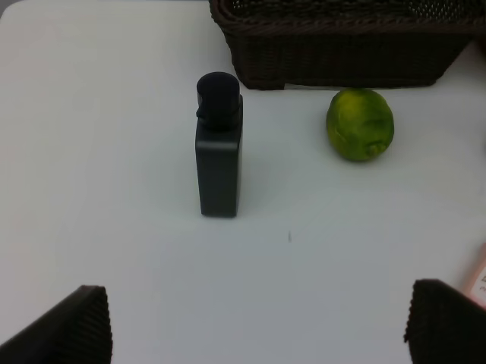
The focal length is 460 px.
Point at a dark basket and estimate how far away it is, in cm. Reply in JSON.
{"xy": [342, 45], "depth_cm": 47.8}
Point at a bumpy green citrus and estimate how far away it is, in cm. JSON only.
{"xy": [361, 125], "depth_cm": 44.5}
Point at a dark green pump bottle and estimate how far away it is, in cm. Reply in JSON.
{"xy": [219, 155], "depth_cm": 35.1}
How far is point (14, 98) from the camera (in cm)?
51.9
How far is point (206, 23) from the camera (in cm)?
62.0
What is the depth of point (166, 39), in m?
0.595
